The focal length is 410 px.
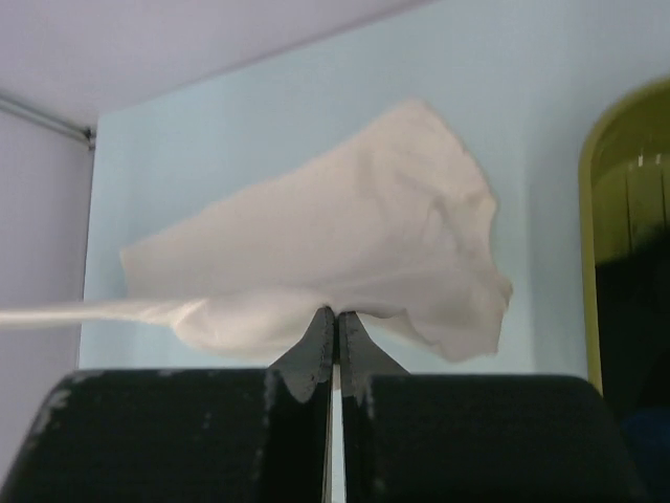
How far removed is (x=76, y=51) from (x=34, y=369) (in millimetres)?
600

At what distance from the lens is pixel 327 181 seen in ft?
1.88

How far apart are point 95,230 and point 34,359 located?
279mm

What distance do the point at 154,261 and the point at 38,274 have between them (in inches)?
11.78

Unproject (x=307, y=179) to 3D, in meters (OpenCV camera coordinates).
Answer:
(-0.045, -0.099, 0.586)

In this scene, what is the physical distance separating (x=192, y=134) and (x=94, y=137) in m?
0.35

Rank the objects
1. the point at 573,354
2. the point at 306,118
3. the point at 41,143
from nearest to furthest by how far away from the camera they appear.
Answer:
the point at 573,354 → the point at 306,118 → the point at 41,143

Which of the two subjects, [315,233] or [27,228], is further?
[27,228]

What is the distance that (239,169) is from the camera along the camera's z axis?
674 millimetres

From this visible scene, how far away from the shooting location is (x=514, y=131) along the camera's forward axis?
0.51 m

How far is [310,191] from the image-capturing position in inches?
22.92

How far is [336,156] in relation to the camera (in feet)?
1.86

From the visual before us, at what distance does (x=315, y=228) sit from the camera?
0.57m

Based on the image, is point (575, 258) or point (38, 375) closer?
point (575, 258)

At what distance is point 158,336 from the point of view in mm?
711

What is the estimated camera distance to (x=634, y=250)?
387 millimetres

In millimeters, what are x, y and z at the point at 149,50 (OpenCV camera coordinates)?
(-326, -340, 691)
